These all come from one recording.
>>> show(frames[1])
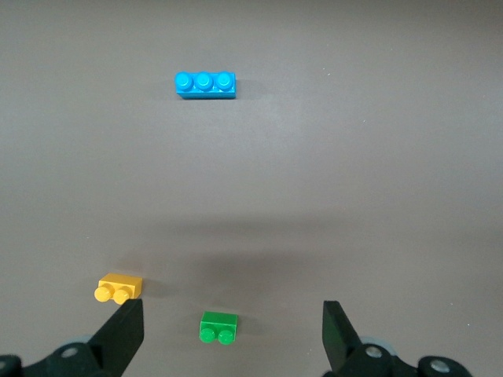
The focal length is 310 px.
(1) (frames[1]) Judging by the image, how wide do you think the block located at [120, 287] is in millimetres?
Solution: 71 mm
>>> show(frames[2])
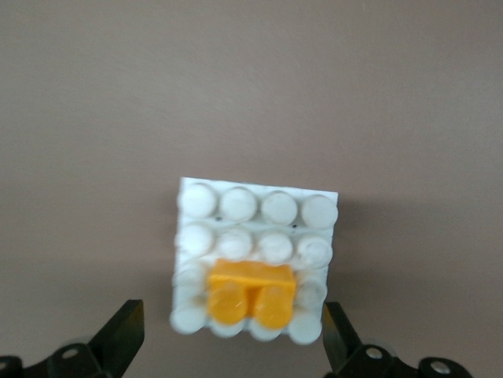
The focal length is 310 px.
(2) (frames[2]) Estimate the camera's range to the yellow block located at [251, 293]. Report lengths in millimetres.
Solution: 219 mm
